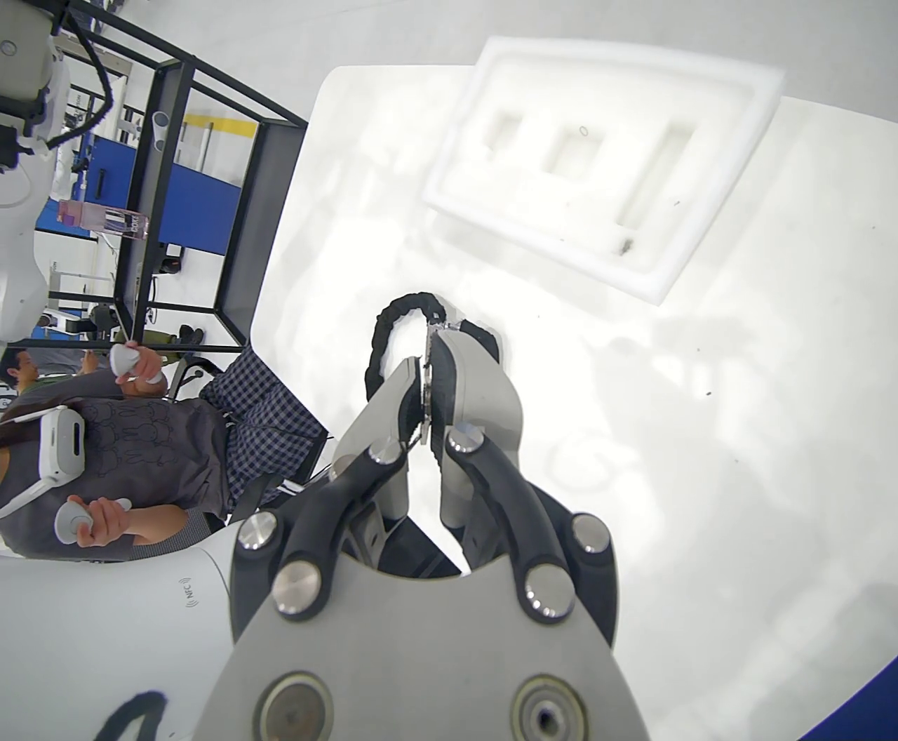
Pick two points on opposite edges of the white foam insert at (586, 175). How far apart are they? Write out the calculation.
Actual span: about 20.4 cm
Edge pixels: (551, 257), (643, 46)
Span in the image = sqrt((643 - 551)^2 + (257 - 46)^2) = 230 px
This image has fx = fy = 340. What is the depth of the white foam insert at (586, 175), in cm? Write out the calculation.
Distance from the camera = focal length * actual span / span in the image = 340 * 20.4 / 230 = 30.2 cm
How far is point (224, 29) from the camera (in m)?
2.413
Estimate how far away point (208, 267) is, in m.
2.365
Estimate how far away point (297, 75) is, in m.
1.764
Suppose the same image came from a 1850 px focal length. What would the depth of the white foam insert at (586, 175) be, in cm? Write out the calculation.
Distance from the camera = focal length * actual span / span in the image = 1850 * 20.4 / 230 = 164.1 cm
